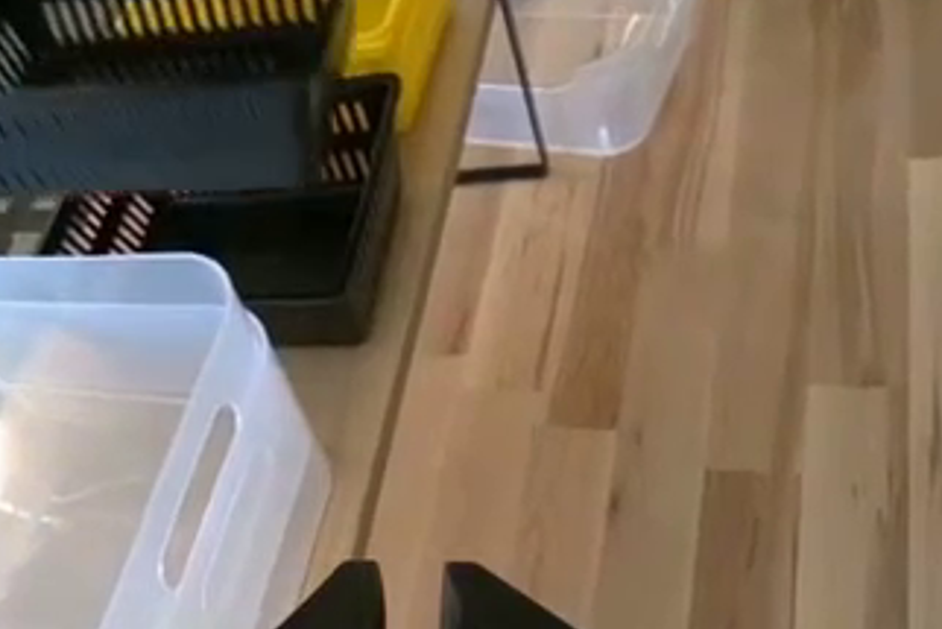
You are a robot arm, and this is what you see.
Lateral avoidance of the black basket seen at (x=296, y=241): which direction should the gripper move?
Right
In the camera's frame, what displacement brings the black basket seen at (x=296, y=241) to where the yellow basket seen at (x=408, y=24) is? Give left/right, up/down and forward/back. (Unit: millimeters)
49 millimetres right, 87 millimetres up, 30 millimetres back
